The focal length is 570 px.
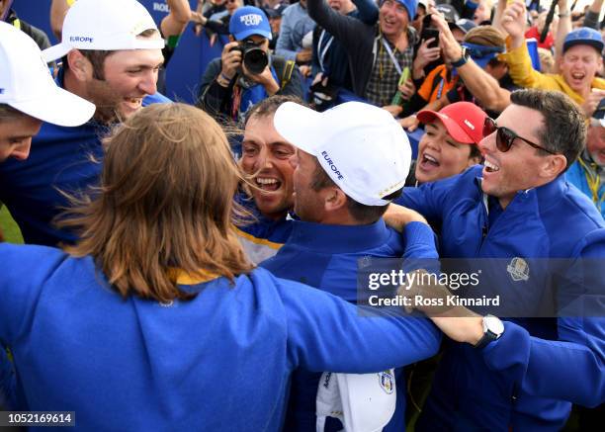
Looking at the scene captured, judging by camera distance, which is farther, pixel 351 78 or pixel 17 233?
pixel 351 78

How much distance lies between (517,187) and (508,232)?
0.74 ft

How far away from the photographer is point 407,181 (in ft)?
10.8

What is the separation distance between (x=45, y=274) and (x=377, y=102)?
15.2ft

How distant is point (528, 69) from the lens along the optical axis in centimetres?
468

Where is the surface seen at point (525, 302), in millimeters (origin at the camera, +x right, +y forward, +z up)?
(771, 1985, -297)

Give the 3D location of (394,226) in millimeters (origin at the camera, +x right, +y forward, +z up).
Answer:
(329, 2047, -39)

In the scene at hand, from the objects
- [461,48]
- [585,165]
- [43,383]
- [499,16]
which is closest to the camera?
[43,383]

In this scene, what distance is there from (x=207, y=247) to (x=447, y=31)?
329 cm

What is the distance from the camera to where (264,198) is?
232 centimetres

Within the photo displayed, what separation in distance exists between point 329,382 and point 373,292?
0.29 meters

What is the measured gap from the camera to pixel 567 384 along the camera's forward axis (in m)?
1.65

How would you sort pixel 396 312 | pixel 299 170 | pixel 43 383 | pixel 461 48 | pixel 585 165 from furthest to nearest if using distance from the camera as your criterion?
pixel 461 48, pixel 585 165, pixel 299 170, pixel 396 312, pixel 43 383

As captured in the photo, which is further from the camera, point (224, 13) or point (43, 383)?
point (224, 13)

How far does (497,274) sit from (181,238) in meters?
1.24

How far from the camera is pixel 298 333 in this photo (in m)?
1.31

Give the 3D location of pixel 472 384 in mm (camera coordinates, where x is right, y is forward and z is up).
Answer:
(612, 2074, -607)

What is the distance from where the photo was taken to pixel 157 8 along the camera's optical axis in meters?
7.54

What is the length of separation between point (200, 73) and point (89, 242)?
24.0 feet

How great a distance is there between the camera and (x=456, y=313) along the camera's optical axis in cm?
158

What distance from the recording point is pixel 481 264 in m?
2.09

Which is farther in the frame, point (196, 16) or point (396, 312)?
point (196, 16)

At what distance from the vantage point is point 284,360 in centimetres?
131
